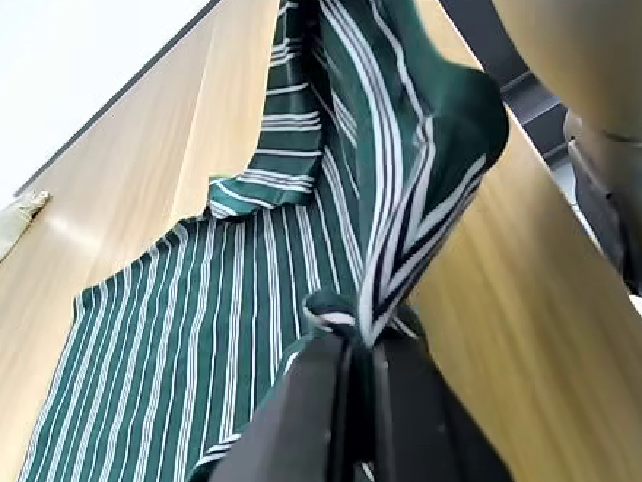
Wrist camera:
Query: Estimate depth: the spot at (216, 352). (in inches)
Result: 10.2 inches.
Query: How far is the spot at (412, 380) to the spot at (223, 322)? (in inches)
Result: 8.6 inches.
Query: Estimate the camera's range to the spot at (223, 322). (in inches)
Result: 10.7 inches.
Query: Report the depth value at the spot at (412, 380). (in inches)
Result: 2.7 inches.
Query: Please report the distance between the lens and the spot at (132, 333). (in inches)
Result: 13.2 inches.
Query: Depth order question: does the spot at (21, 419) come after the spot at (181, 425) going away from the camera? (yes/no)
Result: Yes.
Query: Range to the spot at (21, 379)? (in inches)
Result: 17.1 inches.
